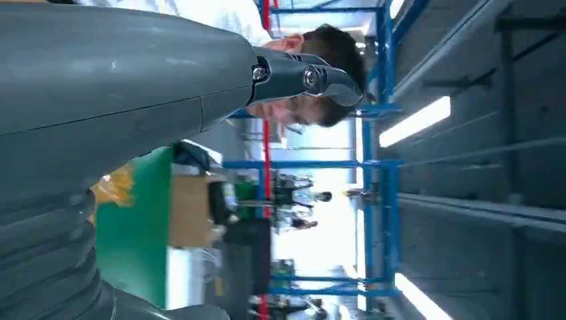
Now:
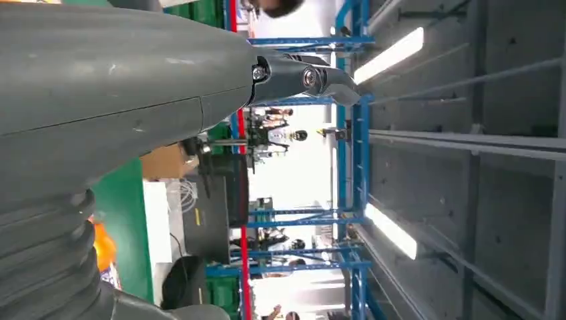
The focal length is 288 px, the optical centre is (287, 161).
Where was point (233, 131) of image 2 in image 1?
[259, 192]
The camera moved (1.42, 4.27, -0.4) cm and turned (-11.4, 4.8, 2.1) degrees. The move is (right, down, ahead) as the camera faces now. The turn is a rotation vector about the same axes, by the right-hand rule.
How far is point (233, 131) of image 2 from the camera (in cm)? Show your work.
In image 1: (259, 192)
Lens distortion: small
Without the rotation = (259, 192) rotated by (11.4, -4.8, -2.1) degrees = (235, 136)
Disparity in y = 136 - 131 = 5 px, too small to triangulate
Depth by eye: about 247.2 cm
